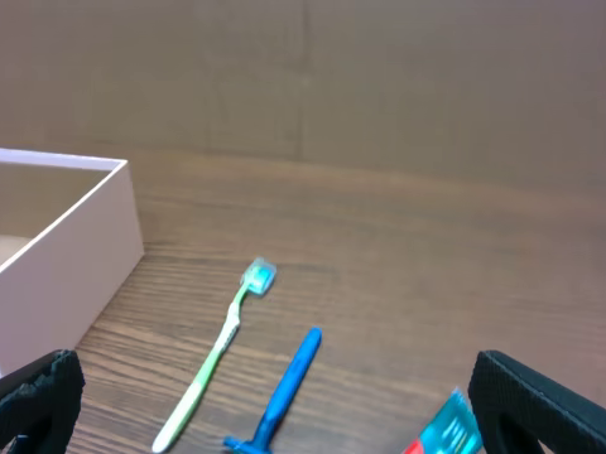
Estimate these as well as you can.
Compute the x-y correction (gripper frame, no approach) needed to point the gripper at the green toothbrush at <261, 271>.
Left 1 cm / down 13 cm.

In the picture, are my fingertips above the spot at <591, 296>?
No.

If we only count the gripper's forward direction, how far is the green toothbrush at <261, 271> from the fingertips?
Approximately 26 cm.

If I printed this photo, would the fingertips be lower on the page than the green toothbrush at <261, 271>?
Yes.

